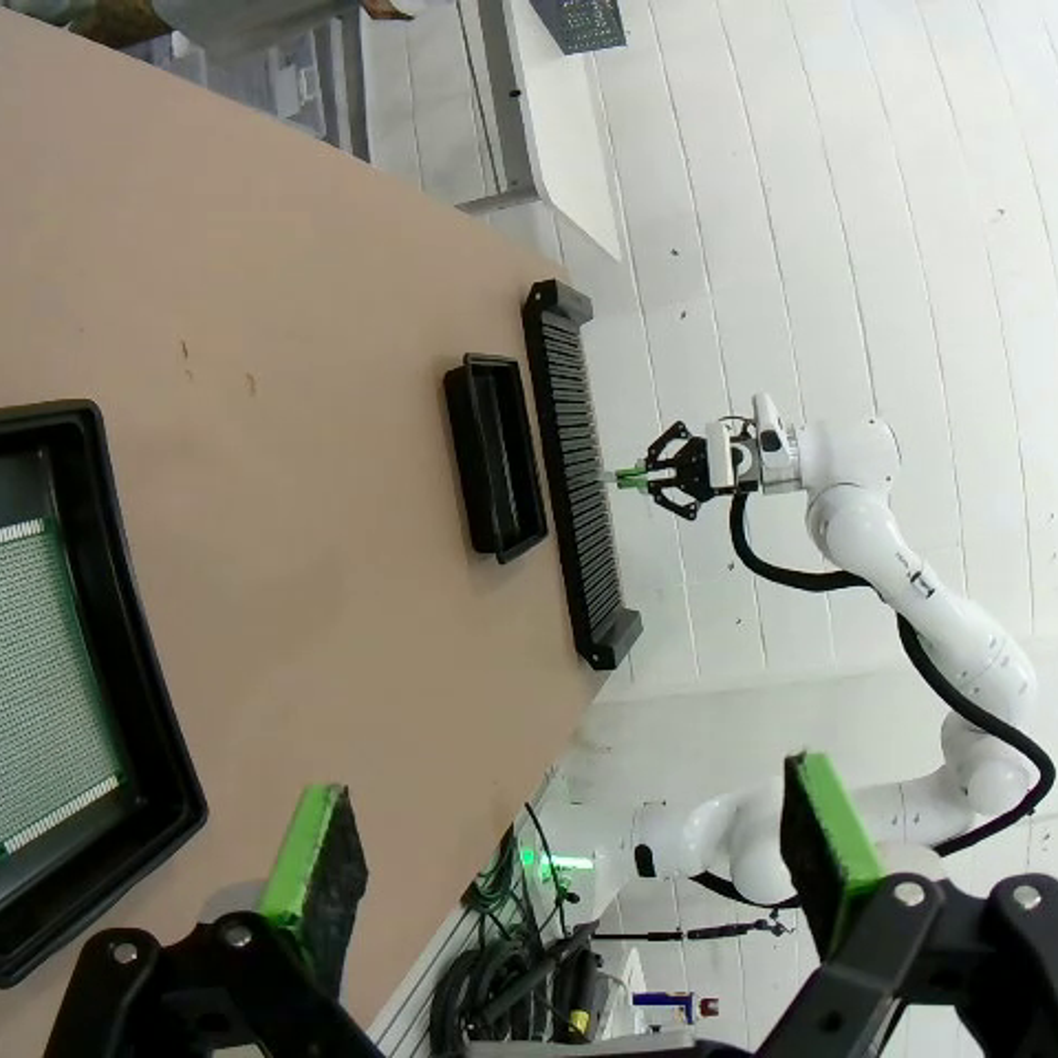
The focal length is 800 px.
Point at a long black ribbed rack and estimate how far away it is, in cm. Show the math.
Location: (607, 627)
Opposite edges: (551, 280), (612, 667)
Size in pixels = √((612 − 551)² + (667 − 280)²) = 392 px
Physical size ≈ 47.3 cm
Distance = focal length × physical size / size in pixels = 800 × 47.3 / 392 = 96.5 cm
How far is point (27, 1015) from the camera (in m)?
0.211
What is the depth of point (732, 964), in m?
2.346
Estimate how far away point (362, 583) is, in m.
0.521
